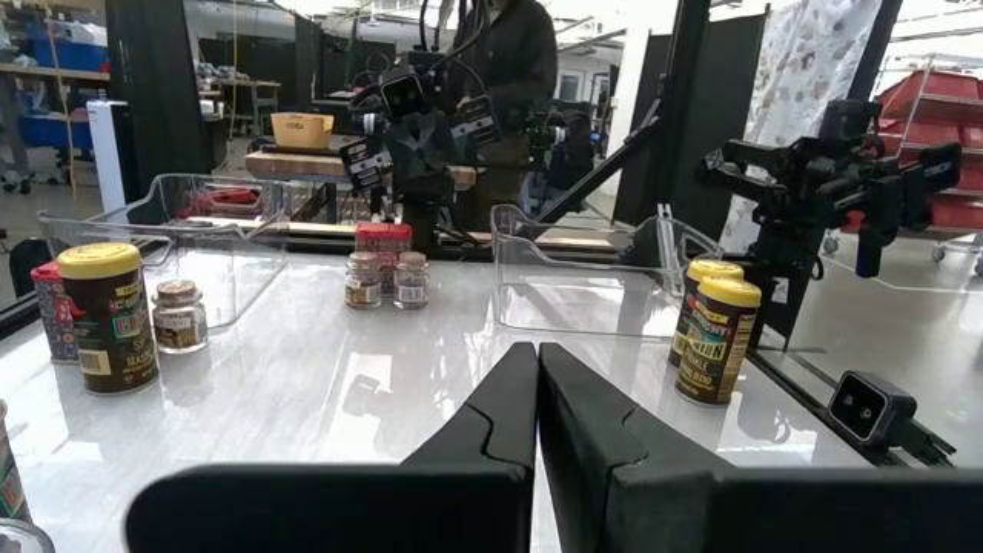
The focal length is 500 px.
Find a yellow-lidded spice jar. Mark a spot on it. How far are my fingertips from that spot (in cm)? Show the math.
Where the fingertips would meet: at (541, 367), depth: about 11.0 cm
Yellow-lidded spice jar: at (100, 271), depth: about 35.0 cm
Ahead = object depth - fingertip depth = 35.0 - 11.0 = 24.0 cm
Right of the fingertips: about -29.1 cm
Down from the fingertips: about -2.6 cm
Total distance = sqrt(ahead^2 + right^2 + down^2) = sqrt(24.0^2 + (-29.1)^2 + (-2.6)^2) = 37.8 cm
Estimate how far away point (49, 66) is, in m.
3.041
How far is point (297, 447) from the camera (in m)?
0.339
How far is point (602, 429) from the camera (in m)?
0.067
